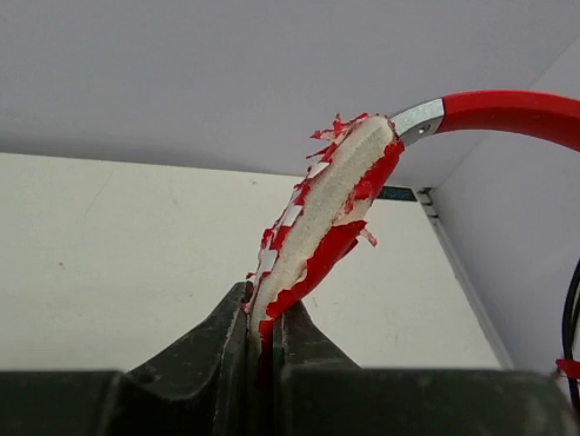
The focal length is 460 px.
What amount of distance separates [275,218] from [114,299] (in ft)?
0.863

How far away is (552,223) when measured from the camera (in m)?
0.690

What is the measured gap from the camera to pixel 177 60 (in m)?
0.550

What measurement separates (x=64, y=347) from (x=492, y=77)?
674mm

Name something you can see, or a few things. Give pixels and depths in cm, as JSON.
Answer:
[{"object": "frayed red-and-white headband", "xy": [320, 211], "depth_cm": 11.3}]

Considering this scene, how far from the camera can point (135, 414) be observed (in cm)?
4.1

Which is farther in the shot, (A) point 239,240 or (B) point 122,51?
(A) point 239,240

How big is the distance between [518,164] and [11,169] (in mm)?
737

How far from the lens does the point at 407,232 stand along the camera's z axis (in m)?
0.781

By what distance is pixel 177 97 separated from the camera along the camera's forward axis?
1.936 ft

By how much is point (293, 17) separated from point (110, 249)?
0.349m

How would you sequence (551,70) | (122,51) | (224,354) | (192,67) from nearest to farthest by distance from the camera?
(224,354) → (122,51) → (192,67) → (551,70)

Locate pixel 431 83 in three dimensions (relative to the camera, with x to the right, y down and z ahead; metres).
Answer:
(0.203, -0.193, 0.678)

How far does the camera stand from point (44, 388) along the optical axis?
0.107ft

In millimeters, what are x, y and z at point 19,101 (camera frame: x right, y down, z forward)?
(-317, -135, 540)

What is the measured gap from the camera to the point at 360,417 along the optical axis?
3.1 cm

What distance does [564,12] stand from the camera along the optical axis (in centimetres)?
63.2

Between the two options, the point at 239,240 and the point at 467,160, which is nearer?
the point at 239,240
